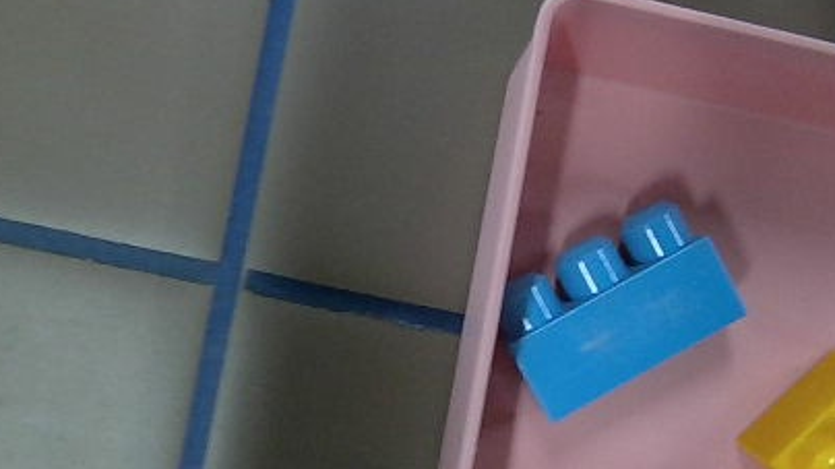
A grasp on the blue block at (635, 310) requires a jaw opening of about 5.9 cm.
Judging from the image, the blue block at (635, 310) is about 9.6 cm long.
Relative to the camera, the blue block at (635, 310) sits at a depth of 40.5 cm.
